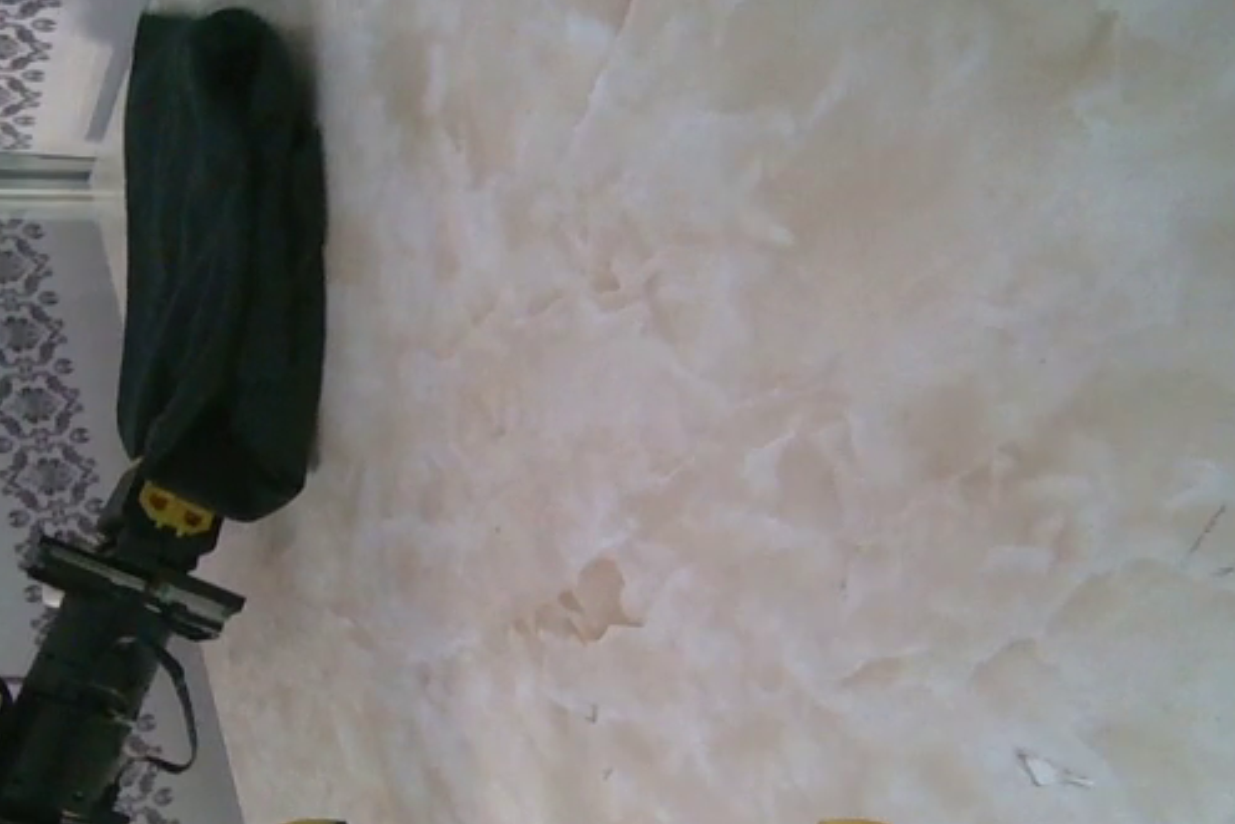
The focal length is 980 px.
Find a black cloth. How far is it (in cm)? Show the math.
Pixel: (222, 344)
Opposite edges: (217, 511), (231, 10)
Size in the image = √((231 - 217)² + (511 - 10)²) = 501 px
True size ≈ 24.1 cm
Distance = focal length × true size / size in the image = 980 × 24.1 / 501 = 47.1 cm
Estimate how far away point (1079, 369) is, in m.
0.200
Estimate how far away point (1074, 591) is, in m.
0.208
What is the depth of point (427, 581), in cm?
44.1
